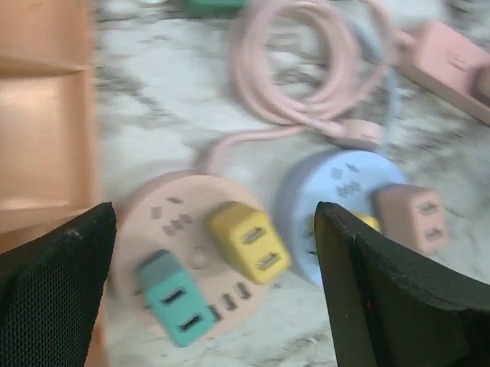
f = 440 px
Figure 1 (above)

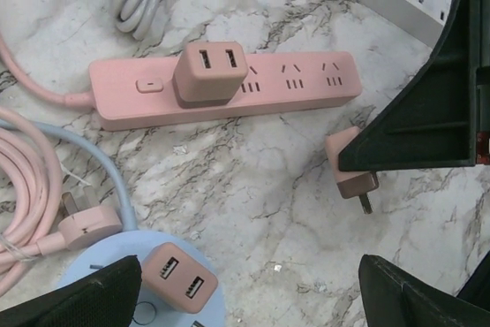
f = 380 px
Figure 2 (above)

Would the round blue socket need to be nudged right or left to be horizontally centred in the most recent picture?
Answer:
right
